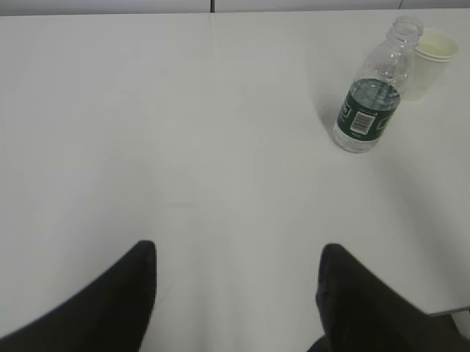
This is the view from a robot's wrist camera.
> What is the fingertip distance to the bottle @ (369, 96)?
13.1 in
